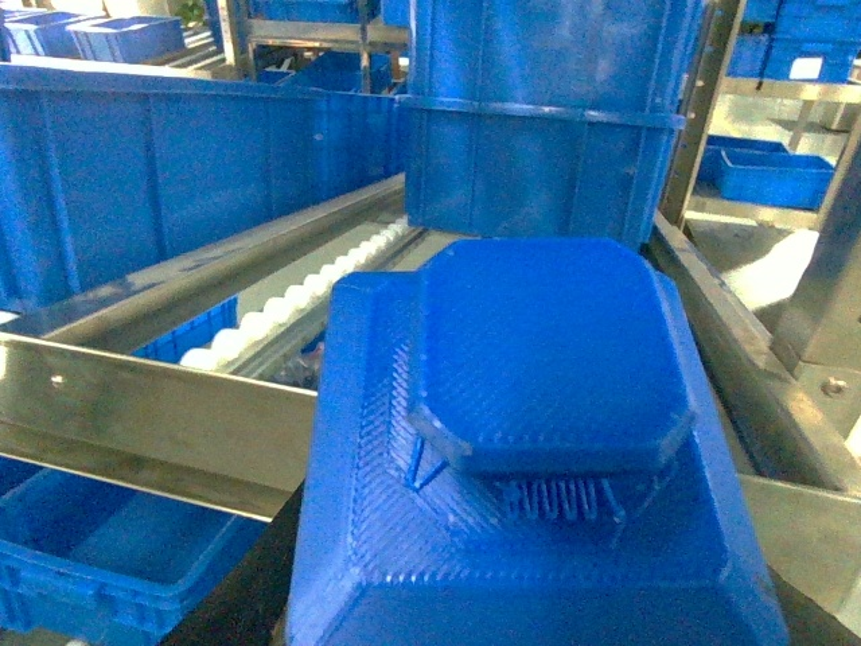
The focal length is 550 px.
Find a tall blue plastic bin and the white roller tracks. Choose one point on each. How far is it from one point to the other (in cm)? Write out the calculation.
Tall blue plastic bin: pixel (540, 123), depth ~ 66.1 cm
White roller tracks: pixel (302, 302), depth ~ 49.1 cm
Offset in the image plane ~ 33.5 cm
Depth offset = 66.1 - 49.1 = 17.0 cm
Total distance = sqrt(offset in the image plane**2 + depth offset**2) = sqrt(33.5**2 + 17.0**2) = 37.6 cm
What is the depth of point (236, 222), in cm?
61.9
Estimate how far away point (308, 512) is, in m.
0.063
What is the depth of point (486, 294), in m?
0.068
